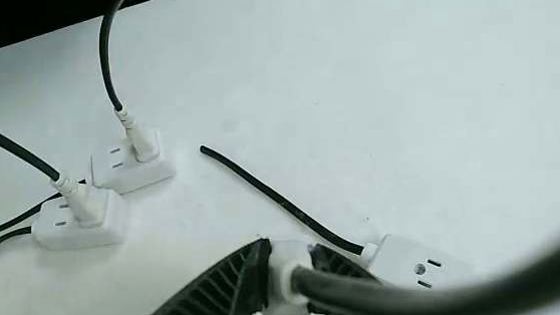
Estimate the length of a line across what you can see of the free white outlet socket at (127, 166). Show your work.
Real size ≈ 3.1 cm
Endpoints: (120, 142), (135, 188)
Size in pixels = sqrt((135 - 120)^2 + (188 - 142)^2) = 48 px
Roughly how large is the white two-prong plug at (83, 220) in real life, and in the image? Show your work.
Real size ≈ 5.2 cm
Endpoints: (42, 208), (125, 232)
Size in pixels = sqrt((125 - 42)^2 + (232 - 208)^2) = 86 px
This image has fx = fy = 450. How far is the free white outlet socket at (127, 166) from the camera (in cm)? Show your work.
Distance = focal length * real size / size in pixels = 450 * 3.1 / 48 = 29.1 cm
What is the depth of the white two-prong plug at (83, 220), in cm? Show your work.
Distance = focal length * real size / size in pixels = 450 * 5.2 / 86 = 27.2 cm
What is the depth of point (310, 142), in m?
0.29
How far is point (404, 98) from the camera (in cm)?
29.3
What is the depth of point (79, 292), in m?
0.26
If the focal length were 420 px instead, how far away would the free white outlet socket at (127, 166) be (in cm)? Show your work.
Distance = focal length * real size / size in pixels = 420 * 3.1 / 48 = 27.1 cm
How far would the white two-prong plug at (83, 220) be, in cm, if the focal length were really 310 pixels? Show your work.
Distance = focal length * real size / size in pixels = 310 * 5.2 / 86 = 18.7 cm
